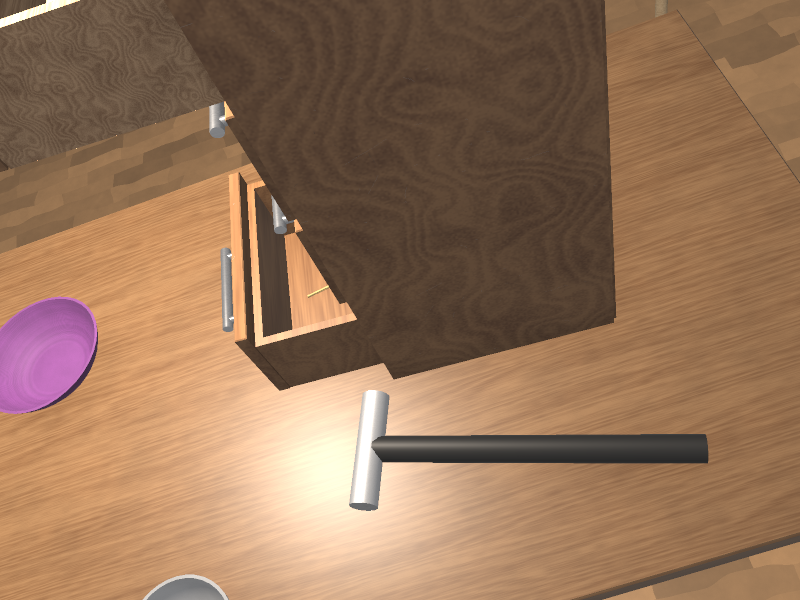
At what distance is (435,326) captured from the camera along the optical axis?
0.71m

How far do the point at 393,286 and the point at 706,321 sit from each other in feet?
1.01

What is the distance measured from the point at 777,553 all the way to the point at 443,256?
1.09 meters

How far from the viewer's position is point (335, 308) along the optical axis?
0.83m

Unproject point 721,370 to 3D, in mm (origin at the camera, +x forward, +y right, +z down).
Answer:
(699, 292, 64)

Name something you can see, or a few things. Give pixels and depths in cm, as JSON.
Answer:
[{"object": "hammer", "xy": [500, 449], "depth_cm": 68.8}]

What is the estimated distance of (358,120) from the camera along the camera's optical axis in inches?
19.11

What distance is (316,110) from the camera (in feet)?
1.55

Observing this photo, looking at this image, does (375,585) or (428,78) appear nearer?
(428,78)

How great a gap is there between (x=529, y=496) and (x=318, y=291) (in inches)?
12.45

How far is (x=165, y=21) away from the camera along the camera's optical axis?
426 mm

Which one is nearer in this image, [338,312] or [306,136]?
[306,136]

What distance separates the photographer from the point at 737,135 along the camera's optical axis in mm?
826

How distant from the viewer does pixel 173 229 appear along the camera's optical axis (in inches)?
38.10

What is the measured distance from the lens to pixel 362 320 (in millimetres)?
679

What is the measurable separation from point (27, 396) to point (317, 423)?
35.6 centimetres

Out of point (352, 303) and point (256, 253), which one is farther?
point (256, 253)

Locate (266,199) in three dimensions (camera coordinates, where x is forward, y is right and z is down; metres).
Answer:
(0.844, -0.146, -0.110)
